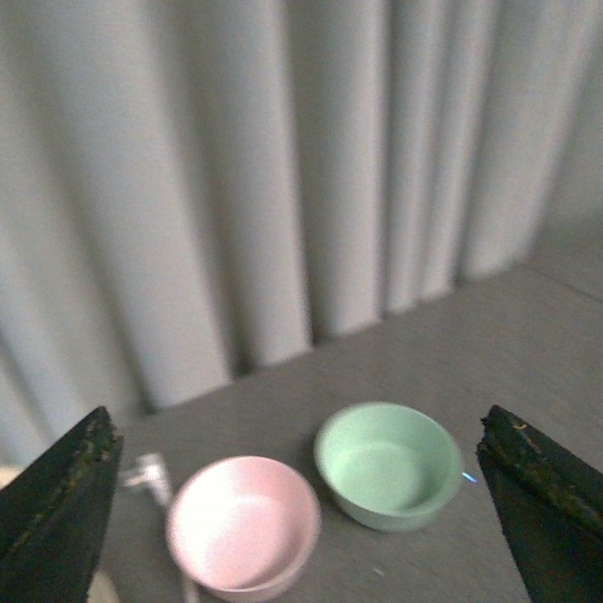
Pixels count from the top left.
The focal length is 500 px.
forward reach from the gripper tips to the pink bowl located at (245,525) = 210 mm.
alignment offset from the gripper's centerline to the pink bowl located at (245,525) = Left by 8 mm, down by 318 mm.
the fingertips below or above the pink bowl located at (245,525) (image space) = Above.
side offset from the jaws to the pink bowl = Left by 8 mm.
